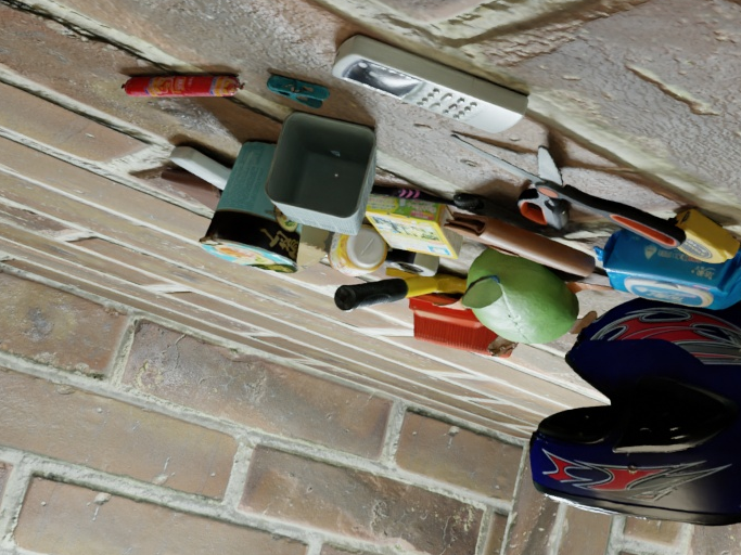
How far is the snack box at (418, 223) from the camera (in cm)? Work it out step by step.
Edges: (365, 218), (460, 237)
Actual size ≈ 11.1 cm
Size in pixels = √((460 − 365)² + (237 − 218)²) = 97 px
Focal length ≈ 1000 px
Distance from the camera = focal length × actual size ÷ size in pixels = 1000 × 11.1 ÷ 97 = 114.4 cm
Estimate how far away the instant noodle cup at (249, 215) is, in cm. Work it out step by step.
Edges: (250, 141), (250, 266)
Actual size ≈ 13.3 cm
Size in pixels = 266 − 141 = 125 px
Distance from the camera = focal length × actual size ÷ size in pixels = 1000 × 13.3 ÷ 125 = 106.4 cm
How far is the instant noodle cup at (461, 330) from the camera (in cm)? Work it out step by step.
Edges: (413, 320), (515, 343)
Actual size ≈ 15.3 cm
Size in pixels = √((515 − 413)² + (343 − 320)²) = 105 px
Distance from the camera = focal length × actual size ÷ size in pixels = 1000 × 15.3 ÷ 105 = 145.7 cm
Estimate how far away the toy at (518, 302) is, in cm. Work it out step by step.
Edges: (469, 270), (595, 319)
Actual size ≈ 16.7 cm
Size in pixels = √((595 − 469)² + (319 − 270)²) = 135 px
Distance from the camera = focal length × actual size ÷ size in pixels = 1000 × 16.7 ÷ 135 = 123.7 cm
